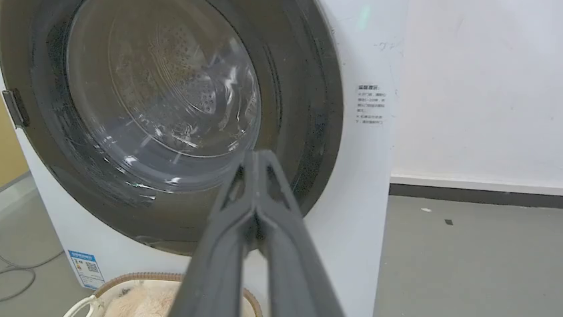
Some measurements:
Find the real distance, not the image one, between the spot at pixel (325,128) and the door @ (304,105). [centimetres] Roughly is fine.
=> 3 centimetres
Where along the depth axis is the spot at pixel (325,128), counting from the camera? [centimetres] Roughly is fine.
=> 36 centimetres
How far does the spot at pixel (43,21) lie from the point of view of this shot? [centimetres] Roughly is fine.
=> 39 centimetres
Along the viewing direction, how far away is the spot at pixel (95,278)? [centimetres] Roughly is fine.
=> 66 centimetres
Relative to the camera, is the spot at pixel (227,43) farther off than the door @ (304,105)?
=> yes
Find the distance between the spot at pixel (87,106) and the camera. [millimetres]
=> 484 millimetres
